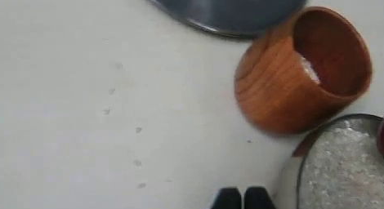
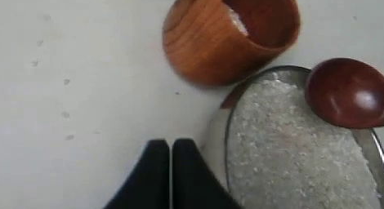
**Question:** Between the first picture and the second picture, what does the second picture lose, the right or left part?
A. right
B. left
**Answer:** B

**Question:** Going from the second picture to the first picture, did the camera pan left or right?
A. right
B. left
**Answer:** B

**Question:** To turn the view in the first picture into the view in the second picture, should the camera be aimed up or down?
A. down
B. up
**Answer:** A

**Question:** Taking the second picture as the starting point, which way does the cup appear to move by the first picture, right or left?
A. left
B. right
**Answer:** B

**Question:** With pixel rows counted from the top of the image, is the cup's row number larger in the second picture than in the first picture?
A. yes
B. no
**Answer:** B

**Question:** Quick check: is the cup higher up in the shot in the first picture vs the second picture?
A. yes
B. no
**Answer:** B

